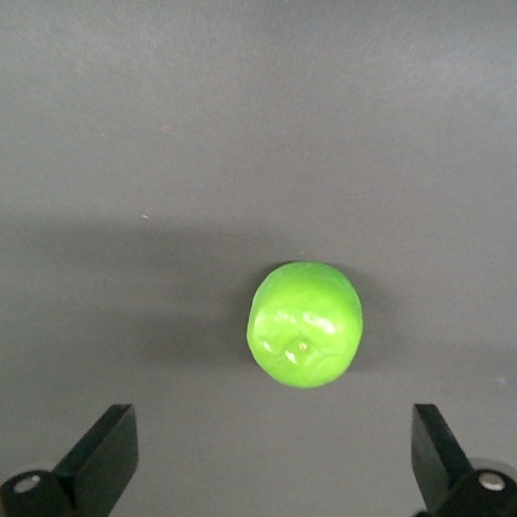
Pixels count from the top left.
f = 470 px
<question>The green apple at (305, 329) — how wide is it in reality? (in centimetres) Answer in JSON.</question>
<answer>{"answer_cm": 7.1}</answer>
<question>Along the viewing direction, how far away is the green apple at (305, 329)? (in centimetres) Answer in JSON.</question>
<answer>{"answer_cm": 27.9}</answer>
